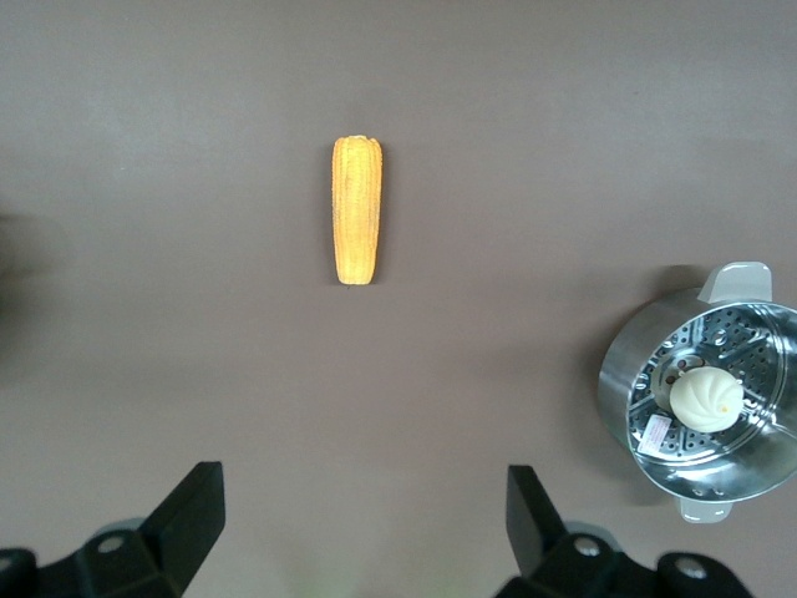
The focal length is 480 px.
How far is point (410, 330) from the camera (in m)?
0.573
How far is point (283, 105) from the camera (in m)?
0.509
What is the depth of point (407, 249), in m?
0.550
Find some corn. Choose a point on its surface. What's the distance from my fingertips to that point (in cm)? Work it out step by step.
Where the fingertips would meet: pixel (370, 476), depth ~ 16.4 cm
Corn: pixel (355, 155), depth ~ 48.1 cm
Forward = object depth - fingertip depth = 48.1 - 16.4 = 31.7 cm
Right of the fingertips ~ -3.5 cm
Down from the fingertips ~ -20.5 cm
Total distance = sqrt(forward**2 + right**2 + down**2) = sqrt(31.7**2 + (-3.5)**2 + (-20.5)**2) = 37.9 cm
